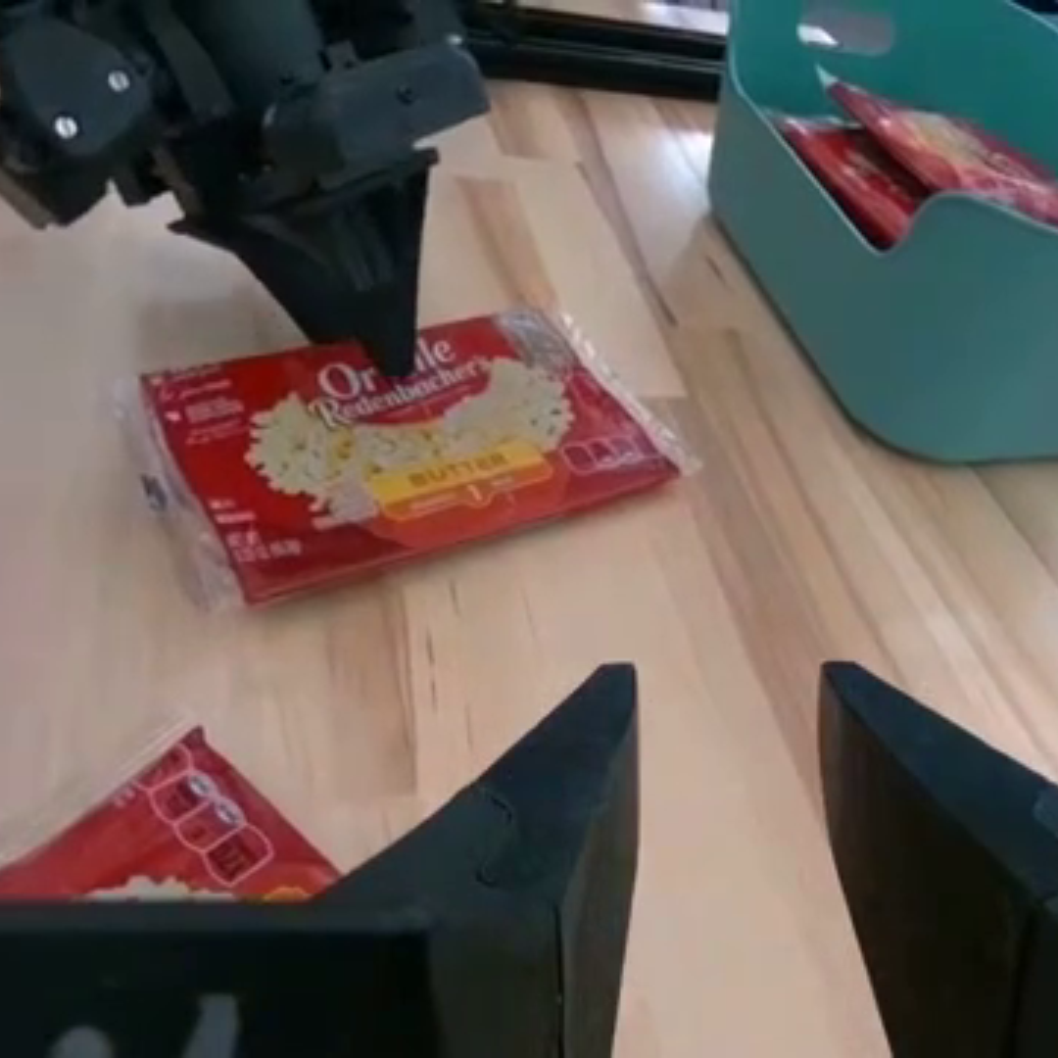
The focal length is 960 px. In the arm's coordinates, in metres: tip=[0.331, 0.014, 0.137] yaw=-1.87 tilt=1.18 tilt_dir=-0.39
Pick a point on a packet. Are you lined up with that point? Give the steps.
Packet: pixel (868, 180)
Where the gripper would land if lowered straight down: below the picture
Offset right in the picture ≈ 0.108 m
Offset up in the picture ≈ 0.361 m
Picture right, in the arm's axes = (cos(yaw), sin(yaw)) = (cos(-1.87), sin(-1.87)) = (-0.295, -0.956)
Picture up, in the arm's axes = (-sin(yaw), cos(yaw)) = (0.956, -0.295)
Move = offset right × picture right + offset up × picture up = 0.108 × (-0.295, -0.956) + 0.361 × (0.956, -0.295) = (0.313, -0.210) m
Goal = tip + move = (0.331, 0.014) + (0.313, -0.210) = (0.644, -0.196) m
Length of the move = √(0.313² + (-0.210)²) = 0.377 m
Lined up (within 0.02 m)? 0.377 ≥ 0.02, so no
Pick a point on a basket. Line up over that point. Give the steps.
Basket: pixel (1003, 336)
Where the gripper would land if lowered straight down: below the picture
Offset right in the picture ≈ 0.140 m
Offset up in the picture ≈ 0.240 m
Picture right, in the arm's axes = (cos(yaw), sin(yaw)) = (cos(-1.87), sin(-1.87)) = (-0.295, -0.956)
Picture up, in the arm's axes = (-sin(yaw), cos(yaw)) = (0.956, -0.295)
Move = offset right × picture right + offset up × picture up = 0.140 × (-0.295, -0.956) + 0.240 × (0.956, -0.295) = (0.188, -0.205) m
Goal = tip + move = (0.331, 0.014) + (0.188, -0.205) = (0.519, -0.191) m
Length of the move = √(0.188² + (-0.205)²) = 0.278 m
Lined up before the move (within 0.02 m)? 0.278 ≥ 0.02, so no
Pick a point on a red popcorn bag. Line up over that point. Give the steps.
Red popcorn bag: pixel (333, 471)
Where the gripper would land if lowered straight down: below the picture
Offset right in the picture ≈ -0.086 m
Offset up in the picture ≈ 0.169 m
Picture right, in the arm's axes = (cos(yaw), sin(yaw)) = (cos(-1.87), sin(-1.87)) = (-0.295, -0.956)
Picture up, in the arm's axes = (-sin(yaw), cos(yaw)) = (0.956, -0.295)
Move = offset right × picture right + offset up × picture up = -0.086 × (-0.295, -0.956) + 0.169 × (0.956, -0.295) = (0.187, 0.032) m
Goal = tip + move = (0.331, 0.014) + (0.187, 0.032) = (0.518, 0.046) m
Length of the move = √(0.187² + 0.032²) = 0.190 m
Lined up before the move (within 0.02 m)? 0.190 ≥ 0.02, so no
